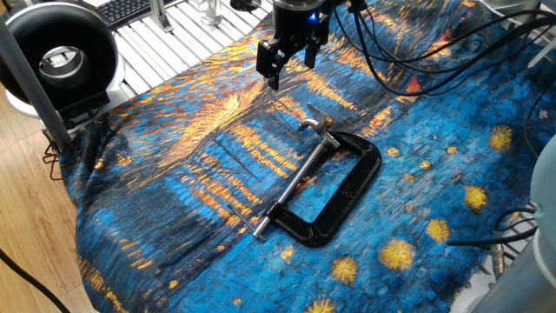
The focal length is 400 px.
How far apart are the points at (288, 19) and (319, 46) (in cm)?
12.4
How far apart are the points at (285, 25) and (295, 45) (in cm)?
4.7
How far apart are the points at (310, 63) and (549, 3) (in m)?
0.436
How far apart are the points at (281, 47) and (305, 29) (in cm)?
5.2
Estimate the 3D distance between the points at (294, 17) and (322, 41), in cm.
12.5
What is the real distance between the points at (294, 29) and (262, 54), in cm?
6.5
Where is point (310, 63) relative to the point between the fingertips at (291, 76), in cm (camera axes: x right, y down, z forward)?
3.6, -2.6, 0.8
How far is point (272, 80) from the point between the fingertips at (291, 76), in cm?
5.8
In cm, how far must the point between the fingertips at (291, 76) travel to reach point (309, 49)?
5.8
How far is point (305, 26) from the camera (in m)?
0.631
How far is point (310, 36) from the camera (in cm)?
68.2
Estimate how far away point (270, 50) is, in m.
0.647
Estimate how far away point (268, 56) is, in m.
0.652
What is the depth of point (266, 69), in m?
0.669
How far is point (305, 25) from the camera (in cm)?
63.0
